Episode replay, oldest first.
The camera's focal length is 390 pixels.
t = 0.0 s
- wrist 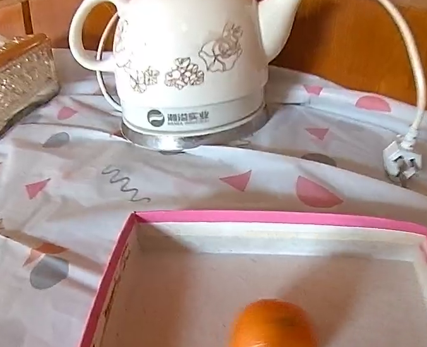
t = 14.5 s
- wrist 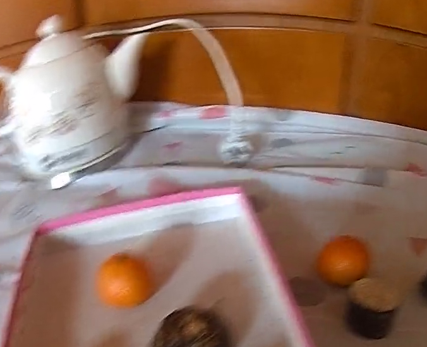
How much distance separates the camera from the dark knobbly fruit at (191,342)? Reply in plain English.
It's about 201 mm away.
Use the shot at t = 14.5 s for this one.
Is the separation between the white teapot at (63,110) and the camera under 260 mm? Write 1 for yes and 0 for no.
0
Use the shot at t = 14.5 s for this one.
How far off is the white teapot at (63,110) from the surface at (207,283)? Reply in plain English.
Roughly 264 mm in a straight line.
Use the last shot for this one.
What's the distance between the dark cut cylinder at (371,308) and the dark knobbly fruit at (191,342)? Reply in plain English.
approx 114 mm
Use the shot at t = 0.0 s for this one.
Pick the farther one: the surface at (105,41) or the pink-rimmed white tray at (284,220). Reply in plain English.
The surface at (105,41) is more distant.
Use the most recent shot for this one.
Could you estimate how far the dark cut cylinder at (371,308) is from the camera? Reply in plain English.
About 216 mm.
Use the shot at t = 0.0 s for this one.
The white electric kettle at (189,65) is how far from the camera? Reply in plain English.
It's about 317 mm away.
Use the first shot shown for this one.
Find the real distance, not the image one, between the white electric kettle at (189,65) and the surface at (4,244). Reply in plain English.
About 201 mm, straight-line.
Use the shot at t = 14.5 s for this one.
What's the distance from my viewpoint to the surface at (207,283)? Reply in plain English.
274 mm from the camera.
